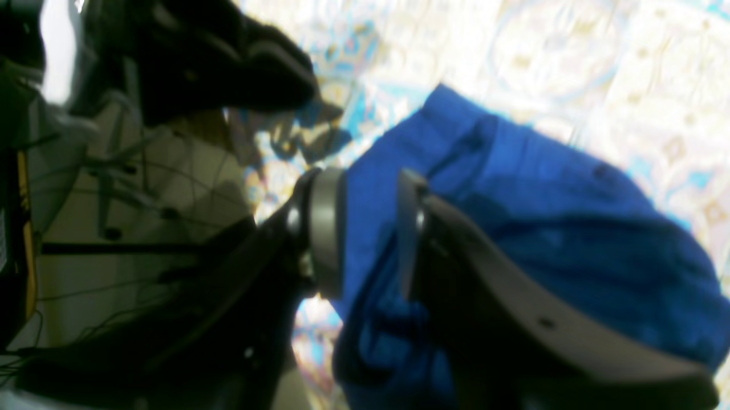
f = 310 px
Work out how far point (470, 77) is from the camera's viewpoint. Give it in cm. 23.6
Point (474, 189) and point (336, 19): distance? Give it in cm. 20.1
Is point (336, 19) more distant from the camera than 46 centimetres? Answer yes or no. no
